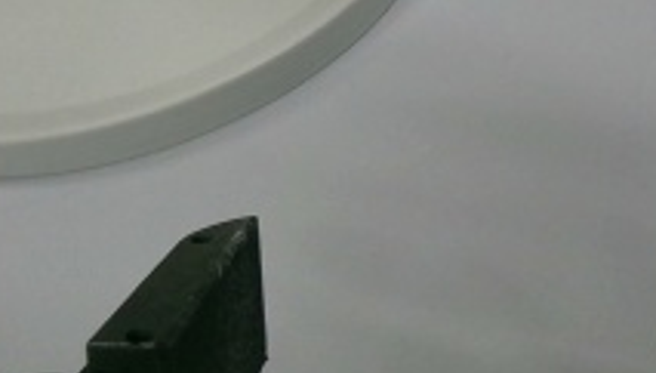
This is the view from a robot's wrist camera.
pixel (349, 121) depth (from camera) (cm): 16.3
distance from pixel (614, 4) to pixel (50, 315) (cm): 15.5
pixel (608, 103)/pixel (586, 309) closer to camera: pixel (586, 309)
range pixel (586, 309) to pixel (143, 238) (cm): 9.5
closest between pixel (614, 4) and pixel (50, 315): pixel (50, 315)
